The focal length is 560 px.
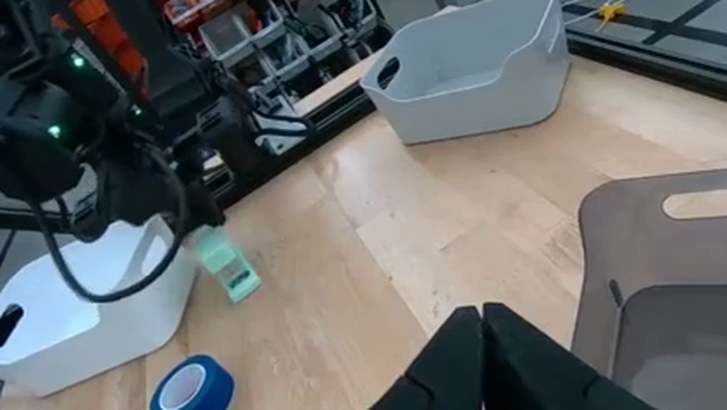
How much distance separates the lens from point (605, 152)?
444mm

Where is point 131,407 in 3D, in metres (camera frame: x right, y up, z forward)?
(-0.201, -0.178, 0.502)

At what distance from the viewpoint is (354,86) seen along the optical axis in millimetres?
772

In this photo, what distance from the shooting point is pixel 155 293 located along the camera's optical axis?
55.5 centimetres

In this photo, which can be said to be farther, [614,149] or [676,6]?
[676,6]

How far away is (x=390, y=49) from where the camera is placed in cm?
64.8

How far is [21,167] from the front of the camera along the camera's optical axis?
0.421 metres

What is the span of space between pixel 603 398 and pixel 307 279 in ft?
1.522

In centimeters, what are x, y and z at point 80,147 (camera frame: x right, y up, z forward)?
(-21.0, 4.3, 44.3)

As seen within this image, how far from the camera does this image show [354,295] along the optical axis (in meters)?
0.467

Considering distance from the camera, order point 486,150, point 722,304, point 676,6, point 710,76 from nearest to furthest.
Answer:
point 722,304, point 710,76, point 486,150, point 676,6

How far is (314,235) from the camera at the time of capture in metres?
0.572

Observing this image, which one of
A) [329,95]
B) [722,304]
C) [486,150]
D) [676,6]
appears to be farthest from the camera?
[676,6]

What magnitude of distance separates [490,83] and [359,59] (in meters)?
1.893

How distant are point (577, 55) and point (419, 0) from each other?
2.864m

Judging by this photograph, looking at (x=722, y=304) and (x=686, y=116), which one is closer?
(x=722, y=304)

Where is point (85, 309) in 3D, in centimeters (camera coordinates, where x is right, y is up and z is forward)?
(-31.4, -12.0, 66.5)

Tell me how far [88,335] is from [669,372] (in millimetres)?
485

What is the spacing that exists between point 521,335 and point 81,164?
0.430 m

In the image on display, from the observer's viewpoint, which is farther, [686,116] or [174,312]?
[174,312]

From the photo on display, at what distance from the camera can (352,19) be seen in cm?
229.6

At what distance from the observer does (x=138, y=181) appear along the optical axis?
0.476 m

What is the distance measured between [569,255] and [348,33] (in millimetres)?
2045
